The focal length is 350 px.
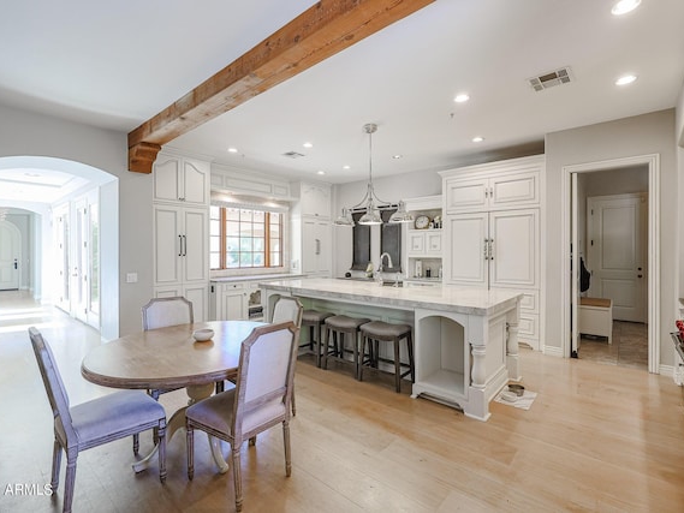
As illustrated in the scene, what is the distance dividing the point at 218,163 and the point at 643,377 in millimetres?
6205

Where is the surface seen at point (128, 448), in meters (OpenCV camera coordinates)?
(-1.41, 1.27, 2.35)

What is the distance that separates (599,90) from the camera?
10.1 ft

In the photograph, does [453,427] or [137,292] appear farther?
[137,292]

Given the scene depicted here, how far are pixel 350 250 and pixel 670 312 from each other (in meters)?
4.92

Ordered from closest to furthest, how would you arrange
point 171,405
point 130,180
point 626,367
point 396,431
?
point 396,431 → point 171,405 → point 626,367 → point 130,180

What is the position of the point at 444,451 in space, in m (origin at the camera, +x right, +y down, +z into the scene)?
(0.67, 1.27, 2.26)

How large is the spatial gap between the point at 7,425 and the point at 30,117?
2.99m

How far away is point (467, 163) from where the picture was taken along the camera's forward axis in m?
5.56

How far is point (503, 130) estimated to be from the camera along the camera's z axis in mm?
4114

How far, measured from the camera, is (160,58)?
8.74 feet

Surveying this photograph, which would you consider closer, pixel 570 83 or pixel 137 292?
pixel 570 83

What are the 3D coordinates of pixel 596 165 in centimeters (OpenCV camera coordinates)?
(287, -103, 385)

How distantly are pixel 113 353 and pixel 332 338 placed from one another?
103 inches

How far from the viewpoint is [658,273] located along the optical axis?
138 inches

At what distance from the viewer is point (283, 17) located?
2179 millimetres

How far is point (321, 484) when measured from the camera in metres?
1.96

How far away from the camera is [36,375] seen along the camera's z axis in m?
3.72

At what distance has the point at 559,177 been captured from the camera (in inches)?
162

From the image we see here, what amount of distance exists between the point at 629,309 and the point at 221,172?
7.43 metres

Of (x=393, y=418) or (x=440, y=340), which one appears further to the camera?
(x=440, y=340)

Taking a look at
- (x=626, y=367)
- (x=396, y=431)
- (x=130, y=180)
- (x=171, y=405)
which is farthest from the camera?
(x=130, y=180)

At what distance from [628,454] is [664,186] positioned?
2.77 meters
